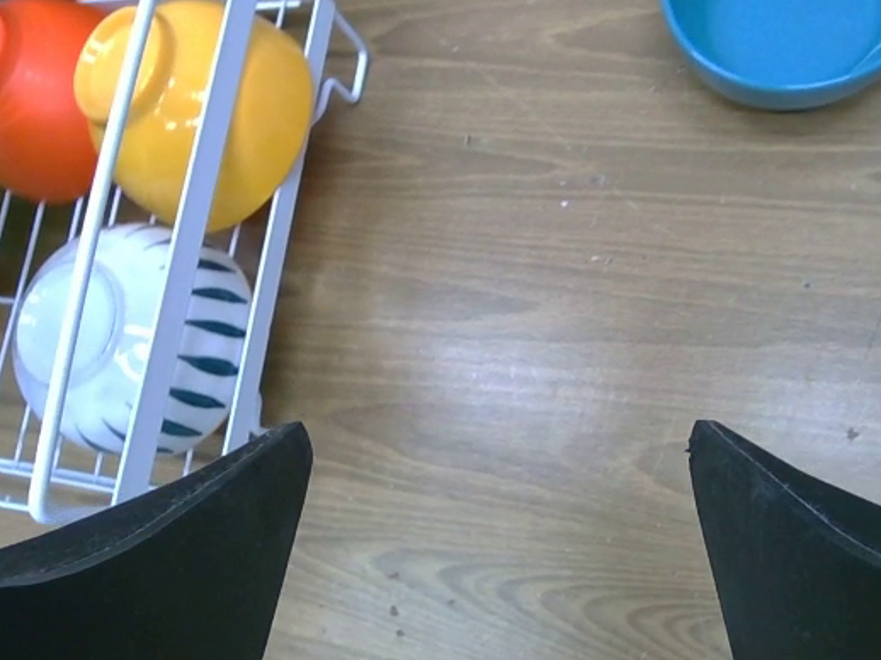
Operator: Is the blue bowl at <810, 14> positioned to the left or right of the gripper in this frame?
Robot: right
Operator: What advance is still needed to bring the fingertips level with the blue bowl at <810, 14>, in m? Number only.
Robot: 0.239
